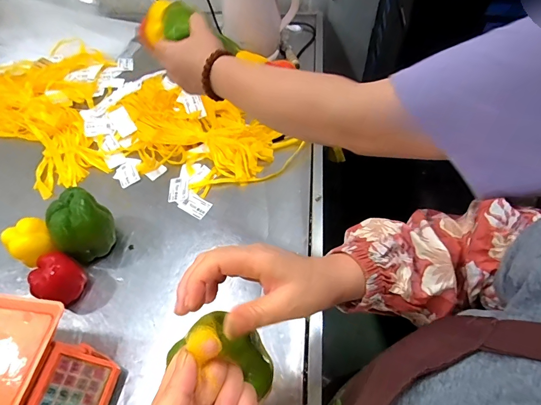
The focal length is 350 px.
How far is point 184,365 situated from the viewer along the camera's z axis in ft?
0.77

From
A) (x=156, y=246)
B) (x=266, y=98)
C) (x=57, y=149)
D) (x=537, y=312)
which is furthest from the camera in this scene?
(x=57, y=149)

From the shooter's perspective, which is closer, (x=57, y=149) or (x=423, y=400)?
(x=423, y=400)

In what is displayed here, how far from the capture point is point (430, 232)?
33.9cm

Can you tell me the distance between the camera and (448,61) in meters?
0.33

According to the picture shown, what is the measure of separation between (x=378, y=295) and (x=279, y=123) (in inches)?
9.58

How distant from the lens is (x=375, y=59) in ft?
3.48

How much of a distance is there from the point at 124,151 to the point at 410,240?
0.66 metres

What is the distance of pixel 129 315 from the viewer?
582mm

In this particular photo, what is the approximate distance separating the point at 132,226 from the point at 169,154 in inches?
7.02

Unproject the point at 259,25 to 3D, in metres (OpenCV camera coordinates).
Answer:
(-0.028, -0.460, 0.909)

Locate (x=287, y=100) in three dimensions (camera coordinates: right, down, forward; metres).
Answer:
(0.020, -0.121, 0.416)

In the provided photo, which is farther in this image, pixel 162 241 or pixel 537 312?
pixel 162 241

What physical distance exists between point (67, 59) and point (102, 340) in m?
0.78

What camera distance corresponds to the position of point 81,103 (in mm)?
890

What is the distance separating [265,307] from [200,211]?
0.46 metres

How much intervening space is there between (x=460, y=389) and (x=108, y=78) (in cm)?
103.1

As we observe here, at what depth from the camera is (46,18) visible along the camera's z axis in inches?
39.95

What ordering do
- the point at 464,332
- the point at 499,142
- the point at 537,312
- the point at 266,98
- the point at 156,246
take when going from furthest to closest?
the point at 156,246 > the point at 266,98 > the point at 499,142 > the point at 464,332 > the point at 537,312

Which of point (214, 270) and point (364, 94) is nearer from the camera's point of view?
point (214, 270)

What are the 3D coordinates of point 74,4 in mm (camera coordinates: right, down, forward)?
(-605, -611, 1084)

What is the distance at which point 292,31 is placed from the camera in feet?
3.46

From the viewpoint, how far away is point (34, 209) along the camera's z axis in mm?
716
